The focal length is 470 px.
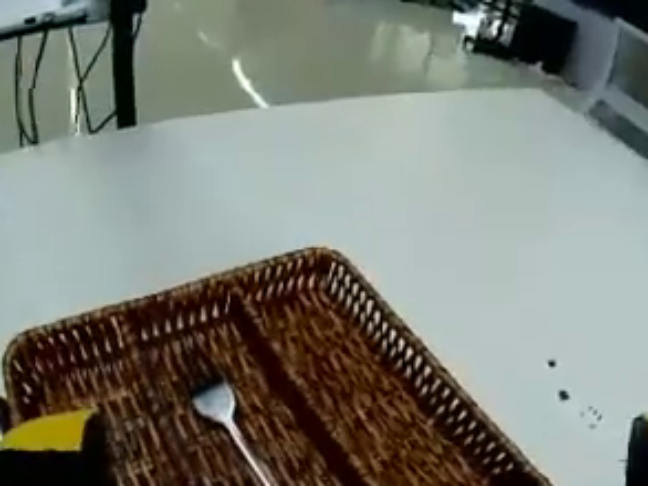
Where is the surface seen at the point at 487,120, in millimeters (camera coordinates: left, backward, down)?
(-273, -729, -205)

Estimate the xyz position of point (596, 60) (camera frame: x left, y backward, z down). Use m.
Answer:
(-2.228, -3.165, -1.492)

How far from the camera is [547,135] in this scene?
738 mm

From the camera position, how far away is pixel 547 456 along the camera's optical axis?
0.293 m

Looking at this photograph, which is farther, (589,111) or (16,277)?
(589,111)

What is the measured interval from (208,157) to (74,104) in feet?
6.758

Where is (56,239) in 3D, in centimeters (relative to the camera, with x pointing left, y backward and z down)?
(24.8, -38.2, 0.0)

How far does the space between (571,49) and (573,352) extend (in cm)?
391.1

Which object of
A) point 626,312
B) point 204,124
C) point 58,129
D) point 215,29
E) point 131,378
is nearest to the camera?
point 131,378

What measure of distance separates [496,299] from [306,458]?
23.9cm

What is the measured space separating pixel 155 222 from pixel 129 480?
246 millimetres

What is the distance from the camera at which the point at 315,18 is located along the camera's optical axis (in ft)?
12.129

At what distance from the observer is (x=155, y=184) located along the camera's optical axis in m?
0.464

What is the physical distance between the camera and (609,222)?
558mm

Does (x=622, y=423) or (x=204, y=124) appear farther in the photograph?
(x=204, y=124)

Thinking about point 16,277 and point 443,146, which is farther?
point 443,146

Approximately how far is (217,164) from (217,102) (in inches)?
75.22

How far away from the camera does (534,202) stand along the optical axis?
0.559 meters

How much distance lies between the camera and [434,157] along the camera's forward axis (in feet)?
1.950

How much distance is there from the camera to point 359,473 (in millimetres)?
250

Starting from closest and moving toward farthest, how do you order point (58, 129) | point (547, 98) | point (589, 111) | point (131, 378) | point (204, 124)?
point (131, 378) < point (204, 124) < point (547, 98) < point (589, 111) < point (58, 129)

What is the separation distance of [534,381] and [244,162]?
0.374m

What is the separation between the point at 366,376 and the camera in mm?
323
